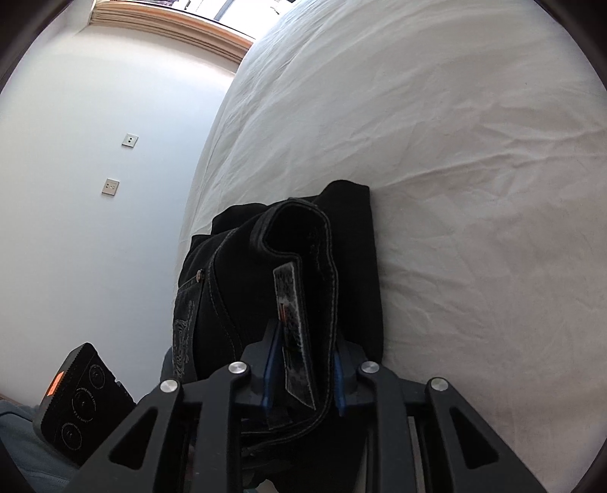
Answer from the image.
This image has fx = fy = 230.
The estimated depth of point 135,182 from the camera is 108 cm.
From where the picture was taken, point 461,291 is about 9 cm away.
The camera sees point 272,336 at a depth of 10 cm.
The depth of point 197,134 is 133 cm.
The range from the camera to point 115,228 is 100 cm.
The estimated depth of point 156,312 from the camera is 112 cm.
